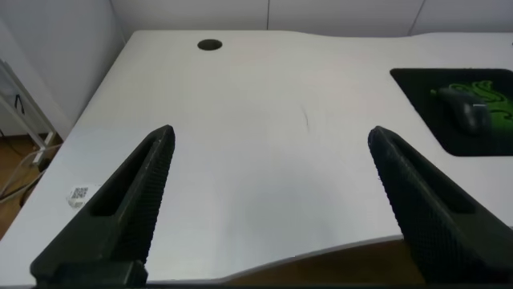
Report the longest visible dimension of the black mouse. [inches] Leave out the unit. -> 3.6
